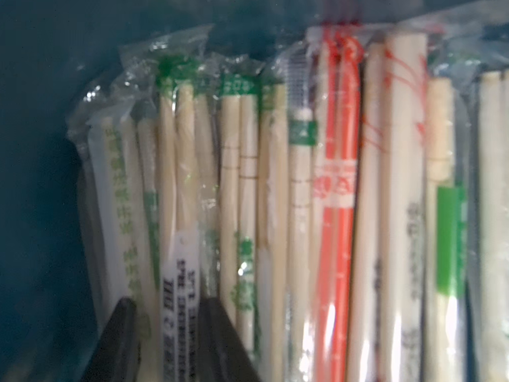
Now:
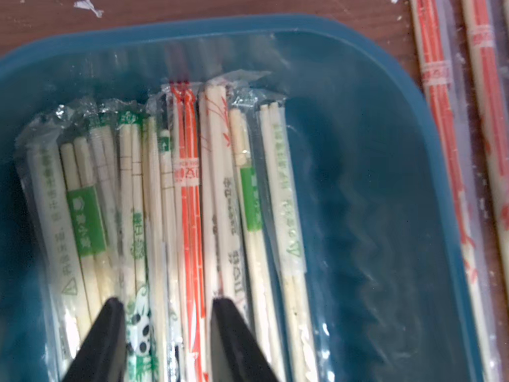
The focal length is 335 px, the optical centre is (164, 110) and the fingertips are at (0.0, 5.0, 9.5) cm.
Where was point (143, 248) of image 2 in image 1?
[253, 296]
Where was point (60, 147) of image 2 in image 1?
[136, 125]
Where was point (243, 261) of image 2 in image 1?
[422, 342]
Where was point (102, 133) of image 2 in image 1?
[193, 106]
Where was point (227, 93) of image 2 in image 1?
[430, 47]
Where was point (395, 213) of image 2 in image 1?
out of view
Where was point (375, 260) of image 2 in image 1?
out of view
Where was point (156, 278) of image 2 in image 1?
[272, 345]
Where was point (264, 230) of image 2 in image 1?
[466, 295]
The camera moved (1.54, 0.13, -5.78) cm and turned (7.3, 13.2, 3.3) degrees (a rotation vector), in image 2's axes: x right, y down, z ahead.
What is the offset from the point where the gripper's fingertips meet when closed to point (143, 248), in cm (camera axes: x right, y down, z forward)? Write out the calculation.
Match in image 1: (253, 296)
Lens distortion: small
With the camera's turn undone = (253, 296) rotated by (-7.3, -13.2, -3.3) degrees = (190, 344)
Parallax in y = 344 − 248 = 96 px
Pixels from centre = 344 − 110 = 234 px
Depth = (focal length × move down − pixels from centre × move ahead) ÷ parallax = (335 × 0.13 − 234 × (-5.78)) ÷ 96 = (43.55 − (-1352.52)) ÷ 96 = 1396.07 ÷ 96 = 14.5 cm
Right of the camera ≈ -0.9 cm
Down from the camera ≈ 5.6 cm
From the fingertips = (right, down, depth) − fingertips = (-0.9, 5.6, 14.5) − (0.0, 5.0, 9.5) = (-0.9, 0.6, 5.0) cm
Between the fingers? no
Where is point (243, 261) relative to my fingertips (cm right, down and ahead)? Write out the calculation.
Match in image 1: (422, 342)
Lens distortion: small
With the camera's turn undone = (422, 342) rotated by (-7.3, -13.2, -3.3) degrees = (345, 358)
Parallax in x = 345 − 243 = 102 px
Pixels from centre = 345 − 164 = 181 px
Depth = (focal length × move right − pixels from centre × move ahead) ÷ parallax = (335 × 1.54 − 181 × (-5.78)) ÷ 102 = (515.9 − (-1046.18)) ÷ 102 = 1562.08 ÷ 102 = 15.3 cm
Right of the camera ≈ 3.6 cm
Down from the camera ≈ 6.4 cm
From the fingertips = (right, down, depth) − fingertips = (3.6, 6.4, 15.3) − (0.0, 5.0, 9.5) = (3.6, 1.4, 5.8) cm
Between the fingers? no
